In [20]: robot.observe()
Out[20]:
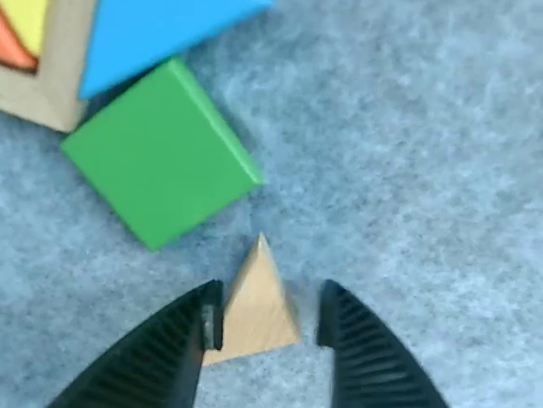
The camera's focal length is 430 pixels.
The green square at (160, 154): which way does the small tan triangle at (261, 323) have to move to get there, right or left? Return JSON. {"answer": "left"}
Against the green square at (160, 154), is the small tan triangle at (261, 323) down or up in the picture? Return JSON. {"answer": "down"}
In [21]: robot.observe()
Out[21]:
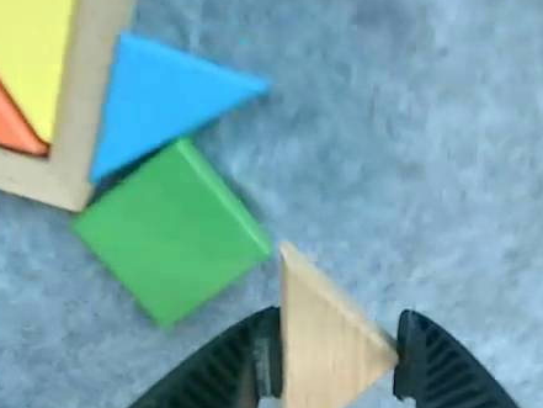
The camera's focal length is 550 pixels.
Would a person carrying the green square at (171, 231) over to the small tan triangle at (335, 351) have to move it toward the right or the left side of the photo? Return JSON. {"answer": "right"}
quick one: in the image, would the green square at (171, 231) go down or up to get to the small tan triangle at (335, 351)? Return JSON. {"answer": "down"}
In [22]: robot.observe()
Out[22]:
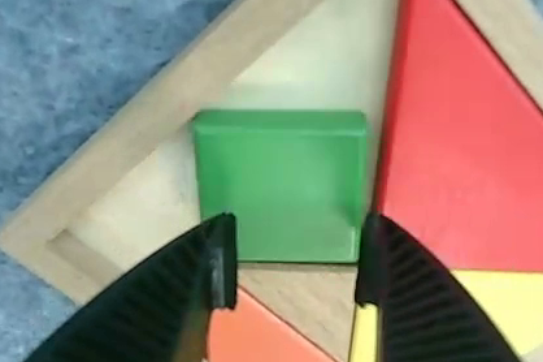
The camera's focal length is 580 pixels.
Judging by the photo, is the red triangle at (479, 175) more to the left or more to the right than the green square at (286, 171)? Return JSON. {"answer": "right"}
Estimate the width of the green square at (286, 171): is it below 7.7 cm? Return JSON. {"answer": true}
